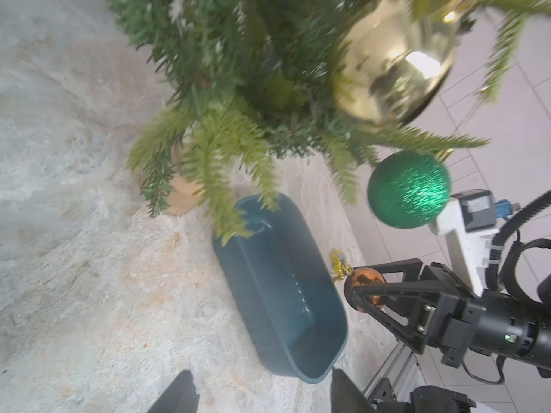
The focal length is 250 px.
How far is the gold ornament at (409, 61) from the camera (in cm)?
11.3
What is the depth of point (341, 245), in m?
0.624
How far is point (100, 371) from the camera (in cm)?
21.9
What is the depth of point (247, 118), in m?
0.160
